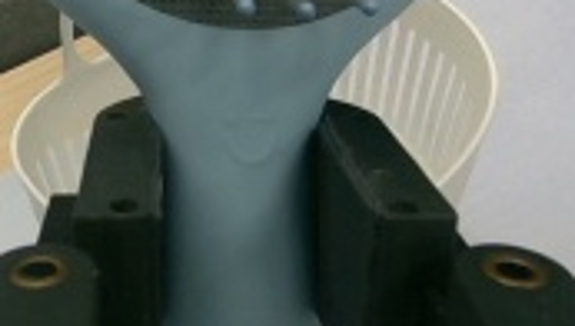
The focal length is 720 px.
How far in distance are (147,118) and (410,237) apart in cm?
4.0

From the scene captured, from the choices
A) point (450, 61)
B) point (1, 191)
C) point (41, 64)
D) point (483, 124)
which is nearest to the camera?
point (483, 124)

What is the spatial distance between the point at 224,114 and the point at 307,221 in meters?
0.018

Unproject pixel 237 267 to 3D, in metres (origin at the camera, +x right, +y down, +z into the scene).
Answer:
(-0.007, 0.013, 0.093)

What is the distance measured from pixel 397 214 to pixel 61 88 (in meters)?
0.183

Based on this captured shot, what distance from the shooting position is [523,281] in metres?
0.076

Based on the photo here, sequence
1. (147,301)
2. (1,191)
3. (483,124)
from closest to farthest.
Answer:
(147,301) → (483,124) → (1,191)

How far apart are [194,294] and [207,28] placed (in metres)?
0.034

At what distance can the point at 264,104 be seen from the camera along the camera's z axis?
0.091 metres

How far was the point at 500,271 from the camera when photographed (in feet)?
0.253

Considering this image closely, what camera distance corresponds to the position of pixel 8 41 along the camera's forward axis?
1.523 m

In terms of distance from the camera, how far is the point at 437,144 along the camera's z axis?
0.287 m

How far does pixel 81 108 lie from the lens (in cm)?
24.6

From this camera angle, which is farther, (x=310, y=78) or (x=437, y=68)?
(x=437, y=68)

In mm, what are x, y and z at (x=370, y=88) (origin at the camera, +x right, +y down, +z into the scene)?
(34, -32, 311)

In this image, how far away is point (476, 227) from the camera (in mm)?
332

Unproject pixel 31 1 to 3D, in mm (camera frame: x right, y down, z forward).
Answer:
(-607, -382, 1627)

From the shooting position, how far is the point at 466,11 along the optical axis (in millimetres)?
439

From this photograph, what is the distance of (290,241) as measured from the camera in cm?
9.6

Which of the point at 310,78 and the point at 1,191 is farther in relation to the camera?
the point at 1,191

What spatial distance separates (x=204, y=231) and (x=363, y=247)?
22 millimetres

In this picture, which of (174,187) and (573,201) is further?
(573,201)
